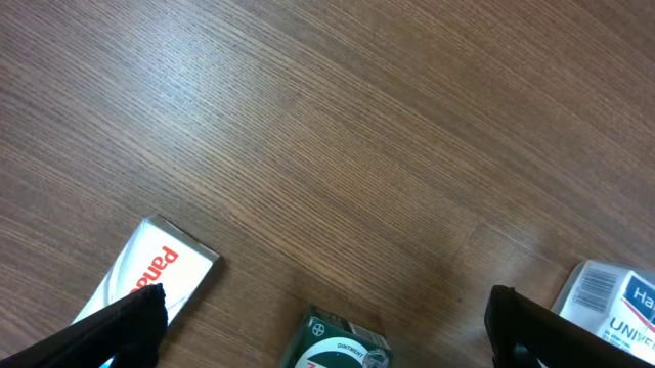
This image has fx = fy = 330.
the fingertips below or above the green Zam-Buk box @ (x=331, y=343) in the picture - above
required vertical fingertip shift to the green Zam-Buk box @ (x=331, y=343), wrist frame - down 11.2 cm
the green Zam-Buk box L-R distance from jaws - right 0.2 cm
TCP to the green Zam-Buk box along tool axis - 7.4 cm
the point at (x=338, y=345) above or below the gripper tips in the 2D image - below
